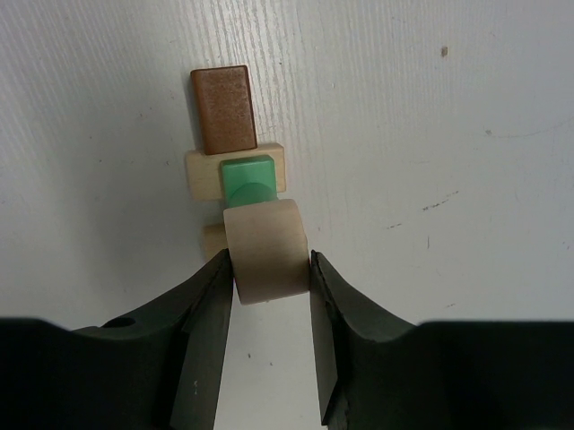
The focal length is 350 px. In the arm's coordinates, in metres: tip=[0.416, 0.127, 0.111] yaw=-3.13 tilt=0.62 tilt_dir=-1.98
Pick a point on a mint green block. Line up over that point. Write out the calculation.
Mint green block: at (248, 177)
Where the gripper would land: (272, 259)
Offset right in the picture ≈ 0.002 m
Offset up in the picture ≈ 0.021 m
Picture right, in the arm's axes = (cos(yaw), sin(yaw)) = (cos(-3.13), sin(-3.13)) = (-1.000, -0.012)
Picture up, in the arm's axes = (-sin(yaw), cos(yaw)) = (0.012, -1.000)
Move = offset right × picture right + offset up × picture up = 0.002 × (-1.000, -0.012) + 0.021 × (0.012, -1.000) = (-0.002, -0.021) m
New position = tip + move = (0.416, 0.127) + (-0.002, -0.021) = (0.414, 0.106) m
Length of the move = √((-0.002)² + (-0.021)²) = 0.021 m
Lined up already (within 0.02 m)? 0.021 ≥ 0.02, so no
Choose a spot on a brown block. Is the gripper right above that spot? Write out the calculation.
Brown block: at (223, 107)
Where the gripper would land: (272, 259)
Offset right in the picture ≈ -0.010 m
Offset up in the picture ≈ 0.060 m
Picture right, in the arm's axes = (cos(yaw), sin(yaw)) = (cos(-3.13), sin(-3.13)) = (-1.000, -0.012)
Picture up, in the arm's axes = (-sin(yaw), cos(yaw)) = (0.012, -1.000)
Move = offset right × picture right + offset up × picture up = -0.010 × (-1.000, -0.012) + 0.060 × (0.012, -1.000) = (0.011, -0.060) m
New position = tip + move = (0.416, 0.127) + (0.011, -0.060) = (0.427, 0.067) m
Length of the move = √(0.011² + (-0.060)²) = 0.061 m
Lined up (within 0.02 m)? 0.061 ≥ 0.02, so no
